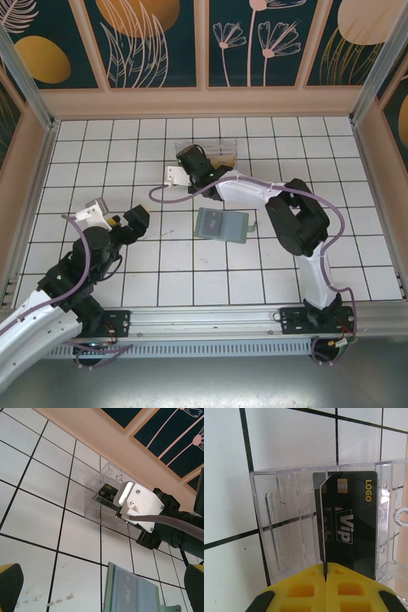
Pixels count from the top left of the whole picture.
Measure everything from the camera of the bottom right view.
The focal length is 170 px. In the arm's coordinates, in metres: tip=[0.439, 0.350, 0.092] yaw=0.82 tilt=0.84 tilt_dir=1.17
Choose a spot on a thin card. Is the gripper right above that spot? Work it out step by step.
Thin card: pixel (322, 527)
Where the gripper would land: (263, 541)
Offset right in the image ≈ 0.039 m
Offset up in the image ≈ 0.010 m
Image right, in the arm's axes = (cos(yaw), sin(yaw)) = (cos(0.82), sin(0.82)) = (0.682, 0.731)
Image up, in the arm's axes = (-sin(yaw), cos(yaw)) = (-0.731, 0.682)
Move = offset right · image right + offset up · image up = 0.039 · (0.682, 0.731) + 0.010 · (-0.731, 0.682) = (0.019, 0.035) m
Goal = tip + move = (0.439, 0.350) + (0.019, 0.035) = (0.458, 0.385) m
Distance to move = √(0.019² + 0.035²) = 0.040 m
Lined up (within 0.02 m)? 0.040 ≥ 0.02, so no
